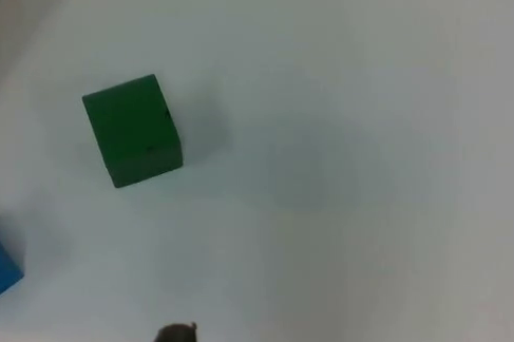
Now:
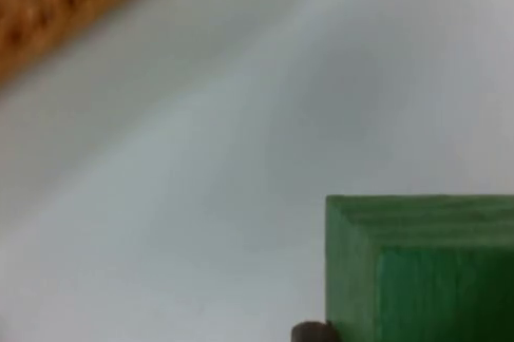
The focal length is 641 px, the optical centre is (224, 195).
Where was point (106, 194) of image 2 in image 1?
[22, 93]
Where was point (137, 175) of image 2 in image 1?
[36, 76]
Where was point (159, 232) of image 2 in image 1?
[62, 102]
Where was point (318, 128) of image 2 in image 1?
[132, 12]
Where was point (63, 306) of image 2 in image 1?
[21, 162]
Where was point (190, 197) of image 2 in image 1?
[72, 76]
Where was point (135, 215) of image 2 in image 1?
[44, 98]
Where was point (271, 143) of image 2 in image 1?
[108, 29]
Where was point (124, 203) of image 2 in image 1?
[34, 94]
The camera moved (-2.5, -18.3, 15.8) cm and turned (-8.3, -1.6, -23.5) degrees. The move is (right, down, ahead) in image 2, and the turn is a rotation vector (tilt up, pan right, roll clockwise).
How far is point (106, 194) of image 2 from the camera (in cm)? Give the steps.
Same point in image 1: (22, 93)
Lens distortion: small
With the camera's turn undone = (22, 93) rotated by (8.3, 1.6, 23.5) degrees = (111, -74)
Parallax in y = -74 - 194 = -268 px
Pixels from centre = -74 - 195 = -269 px
Depth = (focal length · move down - pixels from centre · move ahead) / parallax = (641 · (-18.3) - (-269) · 15.8) / (-268) = (-11730.3 - (-4250.2)) / (-268) = -7480.1 / (-268) = 27.9 cm
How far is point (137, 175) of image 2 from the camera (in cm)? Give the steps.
Same point in image 1: (36, 76)
Lens distortion: small
With the camera's turn undone = (36, 76) rotated by (8.3, 1.6, 23.5) degrees = (131, -85)
Parallax in y = -85 - 175 = -260 px
Pixels from centre = -85 - 195 = -280 px
Depth = (focal length · move down - pixels from centre · move ahead) / parallax = (641 · (-18.3) - (-280) · 15.8) / (-260) = (-11730.3 - (-4424)) / (-260) = -7306.3 / (-260) = 28.1 cm
